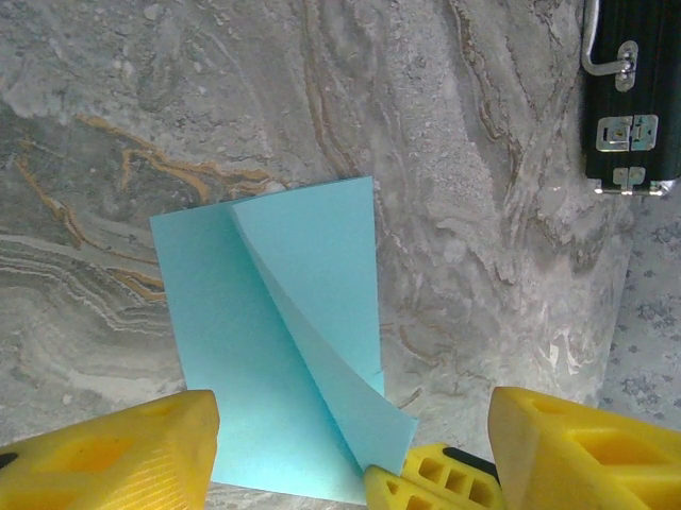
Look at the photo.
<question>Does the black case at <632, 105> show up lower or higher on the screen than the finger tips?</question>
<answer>higher</answer>
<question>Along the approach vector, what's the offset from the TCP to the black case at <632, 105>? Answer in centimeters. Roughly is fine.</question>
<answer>about 28 centimeters</answer>
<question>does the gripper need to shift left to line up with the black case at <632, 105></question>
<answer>no</answer>
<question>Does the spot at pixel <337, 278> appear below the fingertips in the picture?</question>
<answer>no</answer>
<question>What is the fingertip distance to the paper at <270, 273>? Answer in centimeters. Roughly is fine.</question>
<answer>about 8 centimeters</answer>
